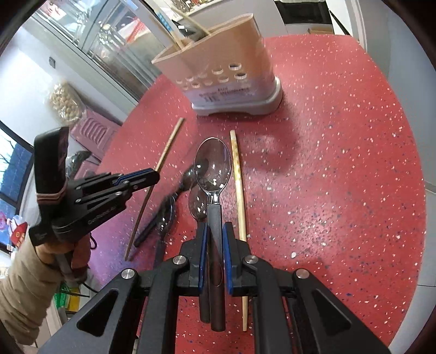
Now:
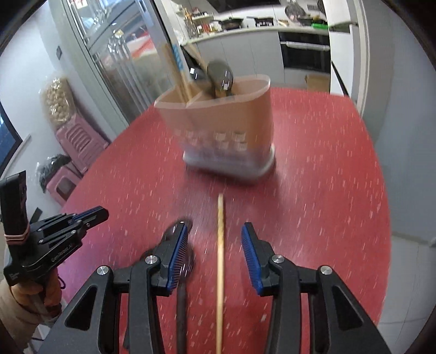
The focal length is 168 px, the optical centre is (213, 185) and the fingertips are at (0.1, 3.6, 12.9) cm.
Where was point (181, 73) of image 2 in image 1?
[170, 33]
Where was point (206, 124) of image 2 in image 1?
[202, 64]
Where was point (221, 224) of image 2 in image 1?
[235, 156]
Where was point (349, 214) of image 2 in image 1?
[371, 134]
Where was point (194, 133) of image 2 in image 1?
[194, 78]
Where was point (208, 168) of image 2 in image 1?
[217, 110]
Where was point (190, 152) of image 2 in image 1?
[197, 99]
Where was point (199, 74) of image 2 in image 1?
[189, 30]
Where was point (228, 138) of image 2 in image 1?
[226, 72]
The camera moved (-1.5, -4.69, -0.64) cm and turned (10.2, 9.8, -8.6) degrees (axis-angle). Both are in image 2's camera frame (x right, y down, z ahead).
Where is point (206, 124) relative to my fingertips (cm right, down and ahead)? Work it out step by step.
Same point in image 1: (202, 64)
Lens distortion: too large to triangulate
Depth ~ 17.9 cm
Right of the camera ~ -0.8 cm
Down from the camera ~ -6.8 cm
Offset = (right, down, depth) - fingertips = (-0.8, -6.8, 17.9) - (0.1, 3.6, 12.9) = (-0.9, -10.4, 5.0) cm
Between the fingers? no
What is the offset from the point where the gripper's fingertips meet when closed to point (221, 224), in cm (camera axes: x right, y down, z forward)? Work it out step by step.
Same point in image 1: (235, 156)
Lens distortion: small
With the camera's turn undone = (235, 156) rotated by (-10.2, -9.8, 8.6) degrees = (208, 188)
Shift in y = 188 - 224 = -36 px
Pixels from centre = 188 - 185 = 3 px
Depth = (focal length * move down - pixels from centre * move ahead) / shift = (168 * (-4.69) - 3 * (-0.64)) / (-36) = (-787.92 - (-1.92)) / (-36) = -786 / (-36) = 21.8 cm
Right of the camera = (x - centre x) * depth / focal length = (221 - 213) * 21.8 / 168 = 1.0 cm
Down from the camera = (y - centre y) * depth / focal length = (224 - 185) * 21.8 / 168 = 5.1 cm
Offset = (right, down, depth) - fingertips = (1.0, 5.1, 21.8) - (0.1, 3.6, 12.9) = (0.9, 1.5, 8.9) cm
Between the fingers? no
